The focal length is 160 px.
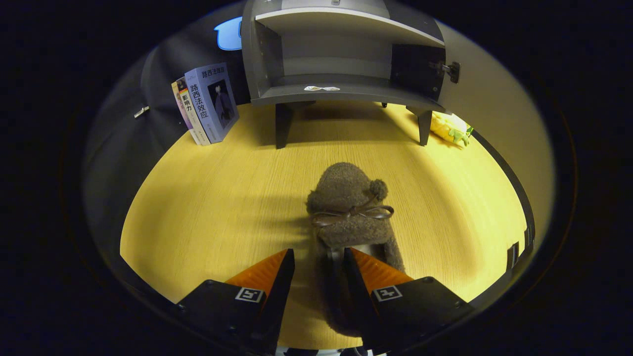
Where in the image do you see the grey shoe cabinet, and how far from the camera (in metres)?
(341, 91), 0.211 metres

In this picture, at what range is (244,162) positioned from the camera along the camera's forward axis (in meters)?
0.290

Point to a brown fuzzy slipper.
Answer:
(348, 198)

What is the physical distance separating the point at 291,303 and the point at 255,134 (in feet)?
1.268

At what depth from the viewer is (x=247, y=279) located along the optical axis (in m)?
0.088

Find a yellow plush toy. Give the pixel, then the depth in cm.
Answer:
(450, 128), 28.1 cm

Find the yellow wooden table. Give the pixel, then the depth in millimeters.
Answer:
(223,207), 228 millimeters

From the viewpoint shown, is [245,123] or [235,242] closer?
[235,242]

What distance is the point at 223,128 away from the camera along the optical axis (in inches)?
13.88

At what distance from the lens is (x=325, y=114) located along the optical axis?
39.0 cm

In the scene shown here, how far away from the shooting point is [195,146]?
1.140ft

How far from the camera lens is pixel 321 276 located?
165 millimetres

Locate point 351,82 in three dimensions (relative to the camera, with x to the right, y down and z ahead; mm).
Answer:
(68, -251, 277)

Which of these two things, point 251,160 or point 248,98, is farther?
point 248,98

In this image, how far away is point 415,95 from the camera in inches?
9.63

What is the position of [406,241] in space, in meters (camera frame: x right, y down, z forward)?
(0.117, 0.089, 0.187)

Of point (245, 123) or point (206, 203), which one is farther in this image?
point (245, 123)

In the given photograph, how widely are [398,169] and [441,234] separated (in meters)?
0.148

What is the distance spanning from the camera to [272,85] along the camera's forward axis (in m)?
0.260

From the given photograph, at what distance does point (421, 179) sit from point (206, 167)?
1.411 feet

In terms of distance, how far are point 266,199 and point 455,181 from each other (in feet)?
1.169
